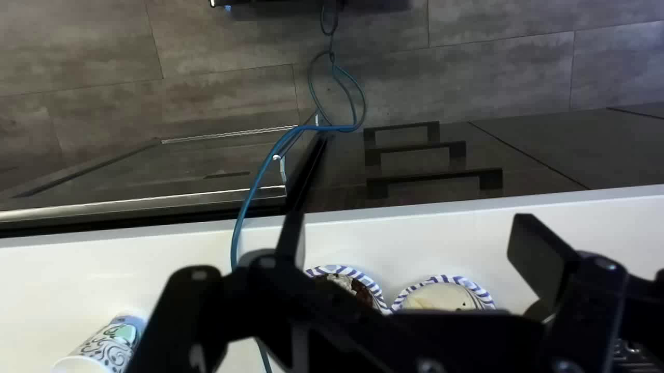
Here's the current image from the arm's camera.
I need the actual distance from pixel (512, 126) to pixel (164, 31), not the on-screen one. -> roughly 1.155 m
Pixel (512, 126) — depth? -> roughly 1.111 m
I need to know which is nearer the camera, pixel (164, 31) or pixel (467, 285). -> pixel (467, 285)
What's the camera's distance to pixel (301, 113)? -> roughly 1.324 m
